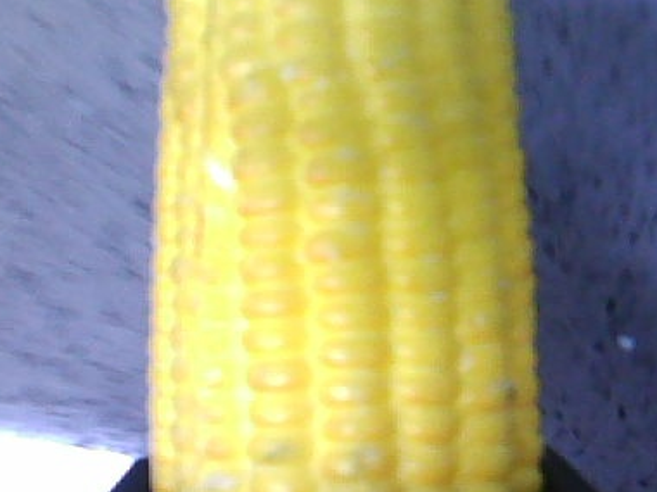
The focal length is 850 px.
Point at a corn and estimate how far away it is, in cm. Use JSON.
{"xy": [344, 415], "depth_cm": 8.0}
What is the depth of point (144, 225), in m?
0.18
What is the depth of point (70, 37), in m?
0.18
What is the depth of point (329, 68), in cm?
8.4
